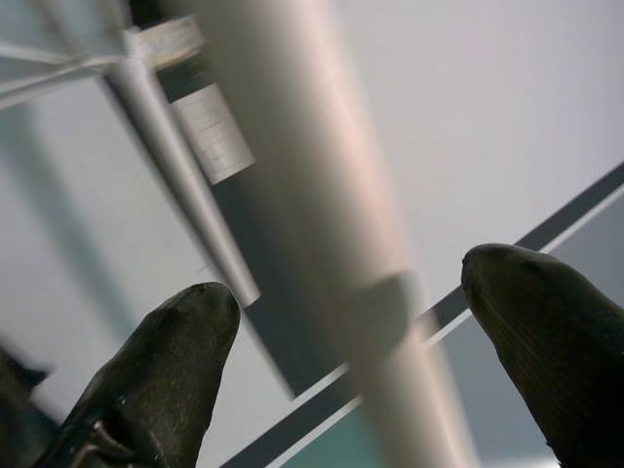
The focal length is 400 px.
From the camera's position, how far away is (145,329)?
65 millimetres

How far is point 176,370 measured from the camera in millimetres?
72

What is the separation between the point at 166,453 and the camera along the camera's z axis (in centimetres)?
6.4

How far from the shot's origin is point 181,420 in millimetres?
70

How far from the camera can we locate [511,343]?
8.3cm

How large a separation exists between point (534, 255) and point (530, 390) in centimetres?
2.5

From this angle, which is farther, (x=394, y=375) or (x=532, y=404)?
(x=394, y=375)

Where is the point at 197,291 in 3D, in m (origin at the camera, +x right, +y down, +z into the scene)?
(-0.022, 0.011, 0.075)

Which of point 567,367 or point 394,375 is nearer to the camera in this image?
point 567,367

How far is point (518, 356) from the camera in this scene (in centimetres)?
8.0

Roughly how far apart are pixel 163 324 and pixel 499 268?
0.219ft

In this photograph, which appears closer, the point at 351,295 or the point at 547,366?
the point at 547,366

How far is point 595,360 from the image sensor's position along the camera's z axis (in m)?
0.06

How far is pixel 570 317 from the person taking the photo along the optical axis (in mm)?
68

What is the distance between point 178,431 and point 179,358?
1.2cm

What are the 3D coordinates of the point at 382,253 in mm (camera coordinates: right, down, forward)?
(15, 5, 89)

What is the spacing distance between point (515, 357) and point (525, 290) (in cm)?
1.4

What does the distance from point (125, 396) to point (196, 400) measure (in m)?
0.02

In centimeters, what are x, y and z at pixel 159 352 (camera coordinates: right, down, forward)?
(-2.5, 1.9, 6.4)

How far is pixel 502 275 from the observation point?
0.09m

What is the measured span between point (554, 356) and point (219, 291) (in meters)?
0.06
